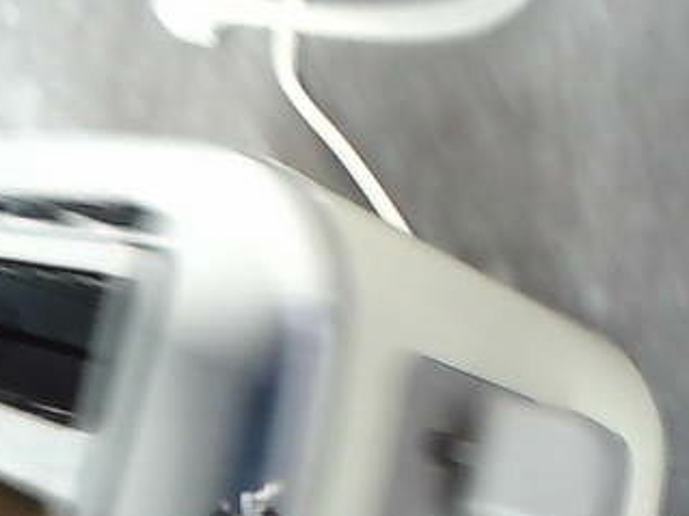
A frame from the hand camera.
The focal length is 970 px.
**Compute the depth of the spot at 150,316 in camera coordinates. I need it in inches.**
7.7

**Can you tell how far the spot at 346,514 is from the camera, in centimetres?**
17.7

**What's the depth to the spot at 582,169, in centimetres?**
35.7

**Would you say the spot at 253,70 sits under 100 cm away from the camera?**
yes

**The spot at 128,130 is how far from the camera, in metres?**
0.543

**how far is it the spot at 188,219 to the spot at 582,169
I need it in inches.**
7.8

